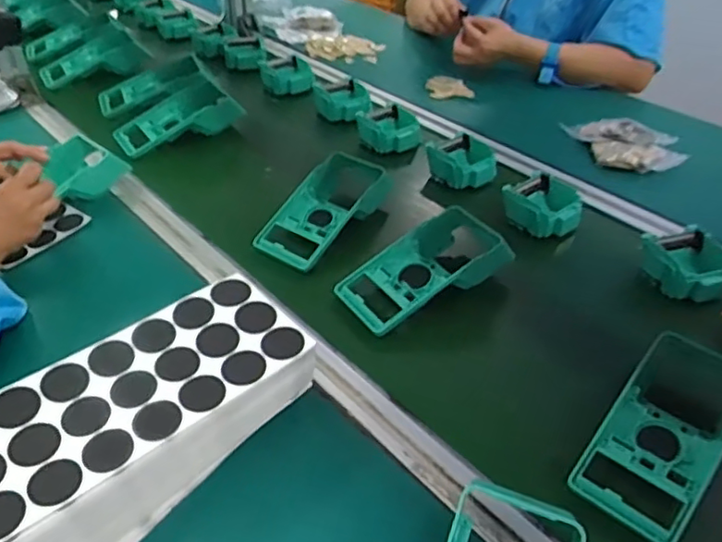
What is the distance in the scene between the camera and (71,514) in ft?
1.266

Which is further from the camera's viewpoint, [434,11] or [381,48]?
[381,48]

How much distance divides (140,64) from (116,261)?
1.771 feet

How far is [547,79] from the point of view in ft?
3.462

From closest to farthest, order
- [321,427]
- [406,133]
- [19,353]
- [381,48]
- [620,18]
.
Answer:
[321,427]
[19,353]
[406,133]
[620,18]
[381,48]

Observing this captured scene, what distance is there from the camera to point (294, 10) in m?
1.251

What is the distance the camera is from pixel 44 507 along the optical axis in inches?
14.84

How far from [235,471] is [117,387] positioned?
115 mm

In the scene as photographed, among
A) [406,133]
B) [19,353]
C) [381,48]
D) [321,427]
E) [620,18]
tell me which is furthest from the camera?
[381,48]

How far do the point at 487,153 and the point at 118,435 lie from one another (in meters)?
0.611

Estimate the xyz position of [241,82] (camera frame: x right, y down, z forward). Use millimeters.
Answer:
(-220, -346, 1110)

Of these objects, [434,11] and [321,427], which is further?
[434,11]

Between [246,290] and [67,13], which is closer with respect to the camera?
[246,290]

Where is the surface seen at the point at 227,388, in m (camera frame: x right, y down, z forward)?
(-0.100, 0.089, 0.454)

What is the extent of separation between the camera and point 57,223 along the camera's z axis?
71.8 centimetres

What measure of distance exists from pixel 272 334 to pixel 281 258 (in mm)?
209

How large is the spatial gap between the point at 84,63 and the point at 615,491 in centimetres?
104.0

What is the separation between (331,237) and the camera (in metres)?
0.697

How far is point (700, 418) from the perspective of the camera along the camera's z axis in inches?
22.23

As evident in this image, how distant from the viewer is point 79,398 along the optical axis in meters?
0.441

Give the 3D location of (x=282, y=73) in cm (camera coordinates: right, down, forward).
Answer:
(-13.4, -33.7, 103.4)

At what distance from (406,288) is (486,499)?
23.5cm

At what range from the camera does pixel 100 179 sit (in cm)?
76.3
